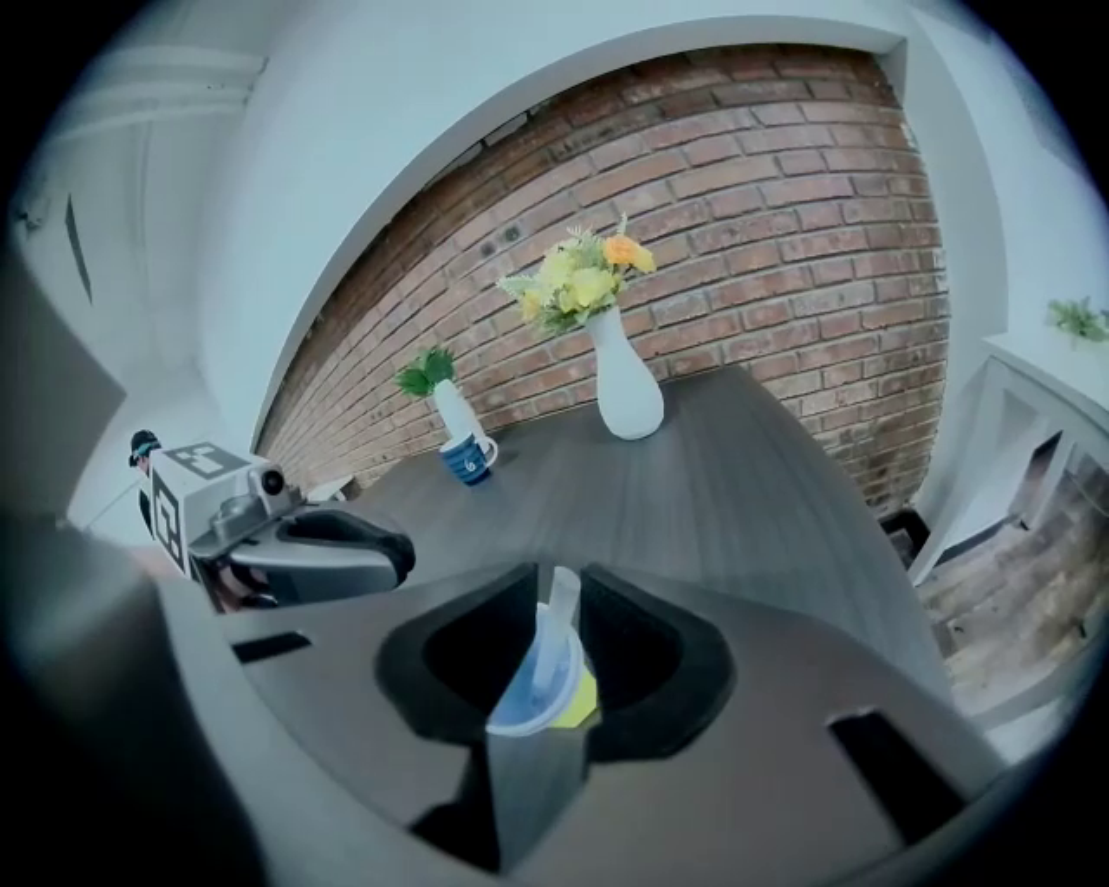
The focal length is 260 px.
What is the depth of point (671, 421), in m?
0.419
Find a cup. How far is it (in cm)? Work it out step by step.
Location: (463, 454)
Edge pixels: (455, 438), (488, 471)
Size in the image = √((488 - 455)² + (471 - 438)²) = 47 px
True size ≈ 9.3 cm
Depth = focal length × true size / size in the image = 260 × 9.3 / 47 = 51.4 cm
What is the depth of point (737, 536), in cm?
20.1
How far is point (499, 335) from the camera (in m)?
0.641
